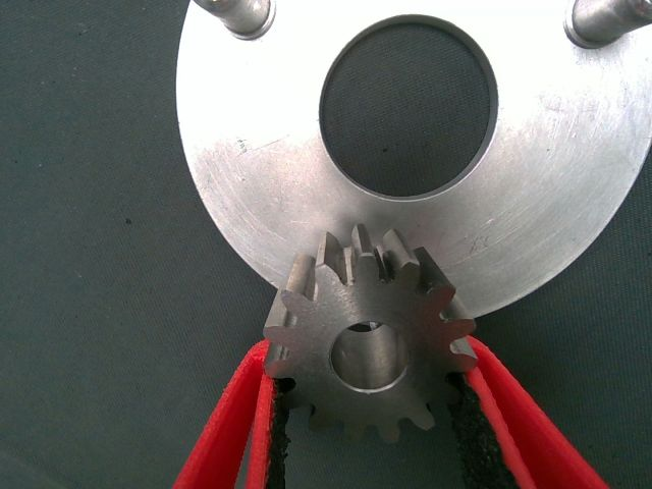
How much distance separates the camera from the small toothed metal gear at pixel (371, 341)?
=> 8.9 centimeters
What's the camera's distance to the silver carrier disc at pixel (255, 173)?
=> 12.5 centimeters
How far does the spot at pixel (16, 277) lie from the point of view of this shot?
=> 14.9 centimeters
